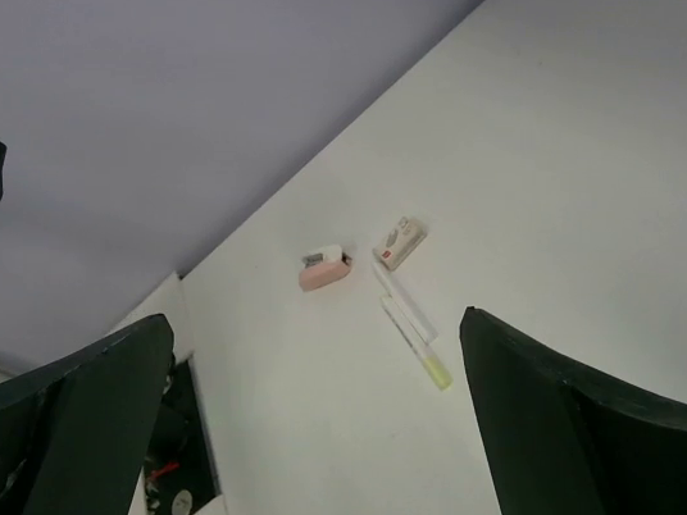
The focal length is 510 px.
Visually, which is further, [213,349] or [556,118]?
[213,349]

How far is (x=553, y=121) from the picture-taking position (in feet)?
1.734

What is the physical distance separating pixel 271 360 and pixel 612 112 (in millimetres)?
436

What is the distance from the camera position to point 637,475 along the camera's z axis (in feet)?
0.212

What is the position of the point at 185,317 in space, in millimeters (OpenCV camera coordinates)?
(-227, 85, 720)

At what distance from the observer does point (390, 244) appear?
55.2 centimetres

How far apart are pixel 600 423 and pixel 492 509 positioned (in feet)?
1.106

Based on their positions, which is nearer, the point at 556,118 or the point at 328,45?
the point at 556,118

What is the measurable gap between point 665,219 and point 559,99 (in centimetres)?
19.4

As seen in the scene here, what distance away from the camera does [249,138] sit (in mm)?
720

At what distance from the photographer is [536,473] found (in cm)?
9.6

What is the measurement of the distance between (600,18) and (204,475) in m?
0.669

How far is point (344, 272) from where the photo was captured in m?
0.575

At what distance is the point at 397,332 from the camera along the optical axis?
0.495m

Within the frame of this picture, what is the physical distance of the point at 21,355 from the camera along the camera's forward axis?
813mm

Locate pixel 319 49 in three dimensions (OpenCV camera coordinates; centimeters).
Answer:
(-3.2, -28.0, 67.8)

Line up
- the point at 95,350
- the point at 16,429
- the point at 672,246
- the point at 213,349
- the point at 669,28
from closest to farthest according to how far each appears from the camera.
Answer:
the point at 16,429 < the point at 95,350 < the point at 672,246 < the point at 669,28 < the point at 213,349
